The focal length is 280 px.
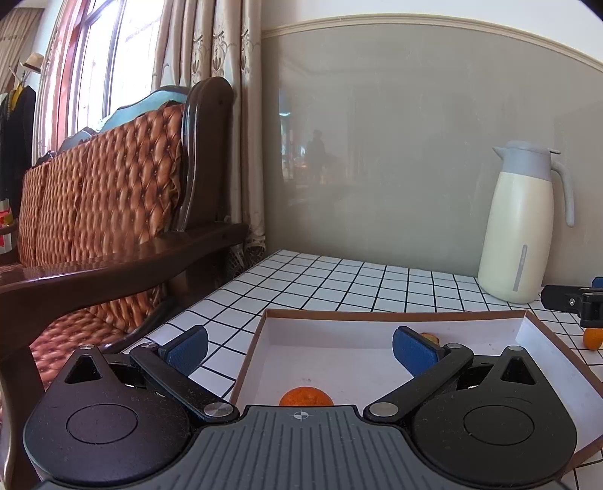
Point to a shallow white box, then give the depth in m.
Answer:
[377, 362], 0.272 m

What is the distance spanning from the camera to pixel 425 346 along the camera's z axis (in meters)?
0.103

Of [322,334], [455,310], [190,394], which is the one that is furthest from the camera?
[455,310]

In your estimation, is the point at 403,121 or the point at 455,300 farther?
the point at 403,121

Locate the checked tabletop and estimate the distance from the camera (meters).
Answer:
(320,286), 0.464 meters

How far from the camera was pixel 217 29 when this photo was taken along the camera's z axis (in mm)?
504

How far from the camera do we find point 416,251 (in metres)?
0.567

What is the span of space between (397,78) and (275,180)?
0.365m

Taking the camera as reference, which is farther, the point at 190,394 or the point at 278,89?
the point at 278,89

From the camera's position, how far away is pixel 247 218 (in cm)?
64.6

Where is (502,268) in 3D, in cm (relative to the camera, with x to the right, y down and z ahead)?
(33.5, 1.6, 38.5)

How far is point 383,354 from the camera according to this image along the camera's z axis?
28.1 centimetres

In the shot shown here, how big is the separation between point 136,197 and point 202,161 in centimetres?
17.6

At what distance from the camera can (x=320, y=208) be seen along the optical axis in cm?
62.6

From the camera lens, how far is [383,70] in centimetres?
48.0

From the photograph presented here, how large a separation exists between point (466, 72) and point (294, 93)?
389 millimetres

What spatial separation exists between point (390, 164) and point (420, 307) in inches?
11.97

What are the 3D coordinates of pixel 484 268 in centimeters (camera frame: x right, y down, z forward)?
(32.7, 1.7, 42.8)

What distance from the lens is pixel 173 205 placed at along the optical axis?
51.5cm
